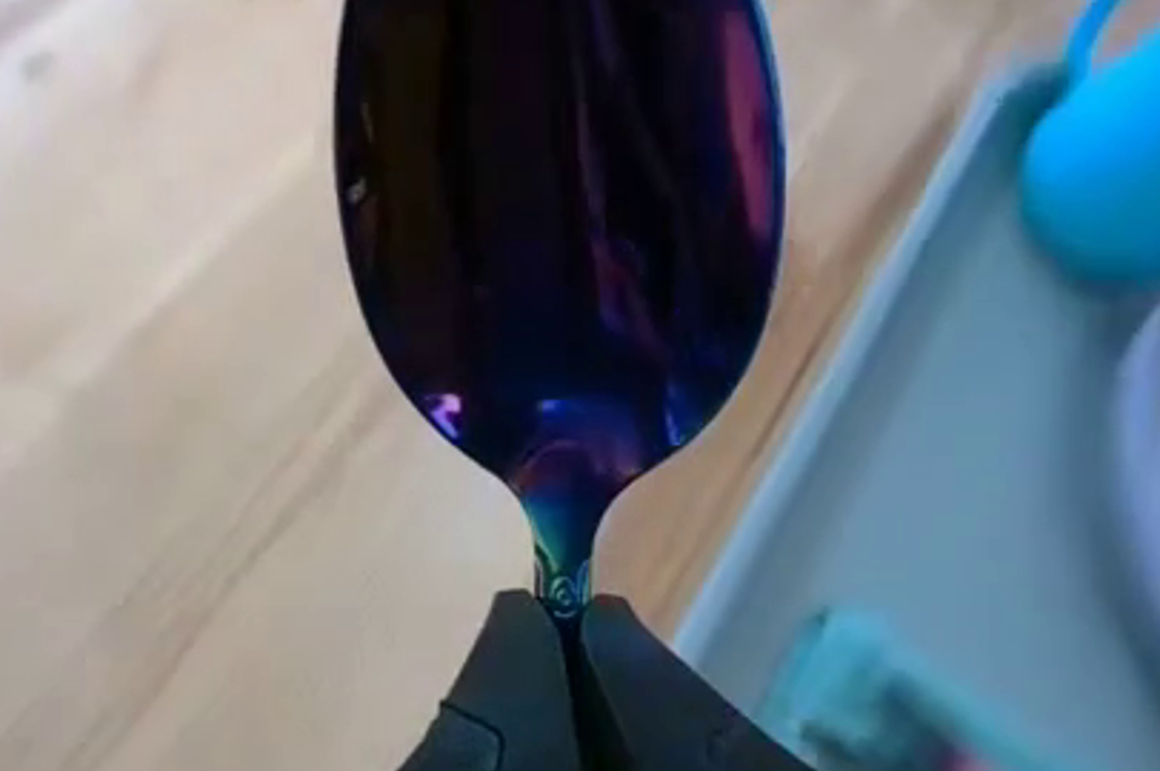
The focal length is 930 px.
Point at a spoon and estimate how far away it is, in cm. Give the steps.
Position in the image: (558, 135)
Opposite edges: (358, 294), (770, 294)
Apparent span = 770 − 358 = 412 px
True span ≈ 4.3 cm
Depth = focal length × true span / apparent span = 930 × 4.3 / 412 = 9.7 cm
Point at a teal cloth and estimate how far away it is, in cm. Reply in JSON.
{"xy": [901, 738], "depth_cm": 29.1}
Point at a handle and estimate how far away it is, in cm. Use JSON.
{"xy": [1104, 9], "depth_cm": 37.8}
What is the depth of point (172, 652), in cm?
24.1
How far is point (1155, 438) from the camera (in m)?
0.346
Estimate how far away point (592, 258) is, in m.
0.094
